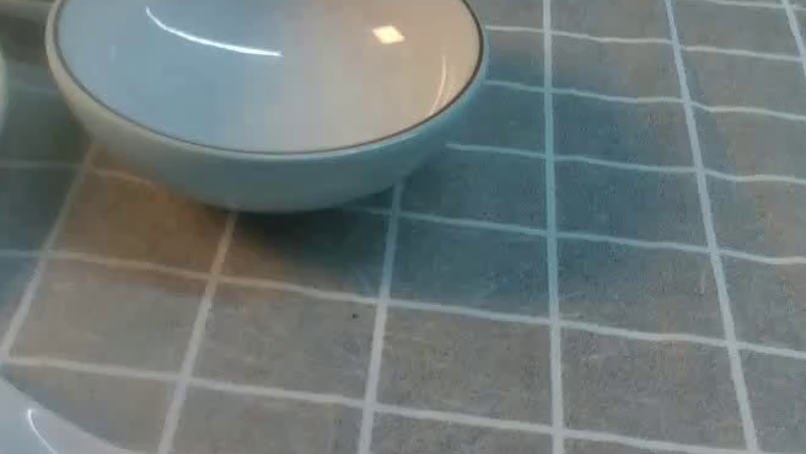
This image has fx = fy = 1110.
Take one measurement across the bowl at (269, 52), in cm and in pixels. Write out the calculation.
Real size ≈ 12.2 cm
Opposite edges: (50, 68), (484, 68)
Size in the image = 484 - 50 = 434 px
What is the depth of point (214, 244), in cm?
32.7
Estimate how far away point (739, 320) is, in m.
0.320
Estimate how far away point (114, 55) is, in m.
0.341
